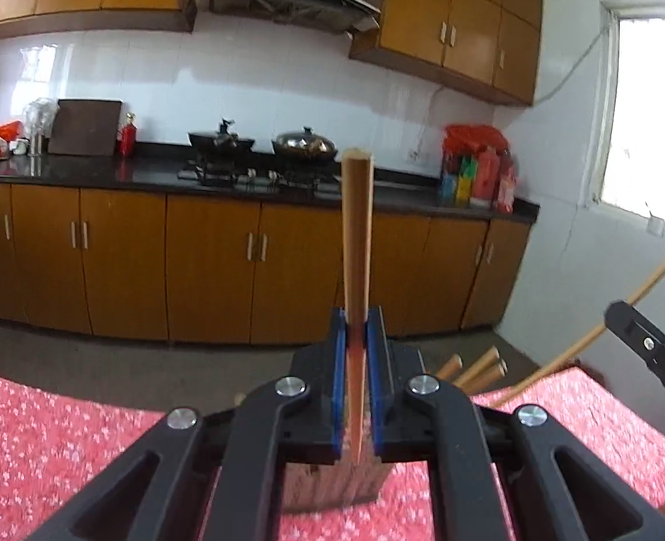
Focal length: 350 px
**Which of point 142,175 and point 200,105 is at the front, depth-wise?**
Point 142,175

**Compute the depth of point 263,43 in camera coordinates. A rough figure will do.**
1.6 m

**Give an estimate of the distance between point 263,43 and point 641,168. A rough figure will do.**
2.1 m

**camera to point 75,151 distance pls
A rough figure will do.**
1.4 m

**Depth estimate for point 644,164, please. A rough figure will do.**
1.2 m

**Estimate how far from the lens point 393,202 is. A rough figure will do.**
1.6 m

